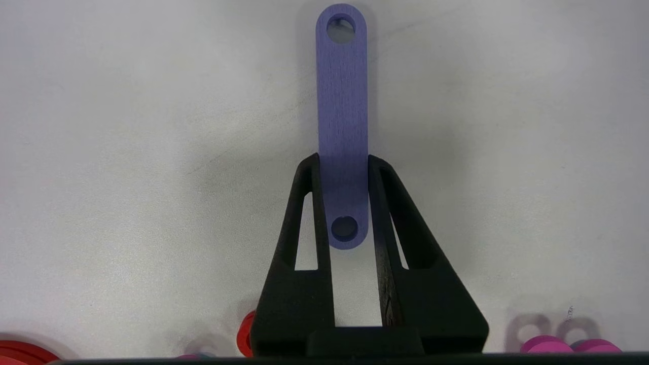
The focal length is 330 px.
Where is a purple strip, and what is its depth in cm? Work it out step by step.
Location: (342, 101)
Edge pixels: (318, 127), (367, 126)
Apparent span = √((367 − 318)² + (127 − 126)²) = 49 px
Real span ≈ 1.7 cm
Distance from the camera = focal length × real span ÷ apparent span = 330 × 1.7 ÷ 49 = 11.4 cm
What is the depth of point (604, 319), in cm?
13.3
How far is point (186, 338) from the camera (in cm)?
13.7
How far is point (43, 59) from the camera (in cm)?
12.3
